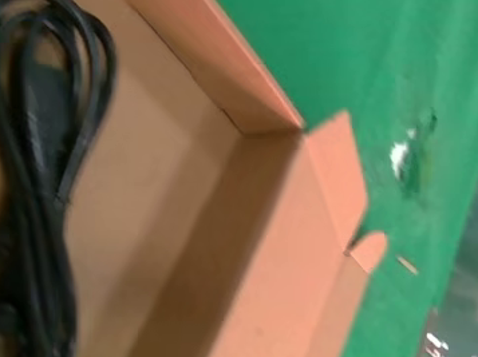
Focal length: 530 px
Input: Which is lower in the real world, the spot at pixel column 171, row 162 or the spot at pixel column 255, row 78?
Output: The spot at pixel column 171, row 162.
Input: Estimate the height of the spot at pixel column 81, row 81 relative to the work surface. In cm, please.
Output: 2 cm.
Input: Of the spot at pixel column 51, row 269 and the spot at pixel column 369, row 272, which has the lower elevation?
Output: The spot at pixel column 369, row 272.
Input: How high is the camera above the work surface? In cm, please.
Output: 25 cm.
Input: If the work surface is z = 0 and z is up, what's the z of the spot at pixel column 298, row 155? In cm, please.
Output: 5 cm.
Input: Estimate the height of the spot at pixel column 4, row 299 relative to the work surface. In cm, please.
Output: 3 cm.
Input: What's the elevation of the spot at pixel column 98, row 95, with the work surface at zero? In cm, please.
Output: 3 cm.
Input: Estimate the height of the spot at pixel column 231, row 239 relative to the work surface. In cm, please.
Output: 3 cm.
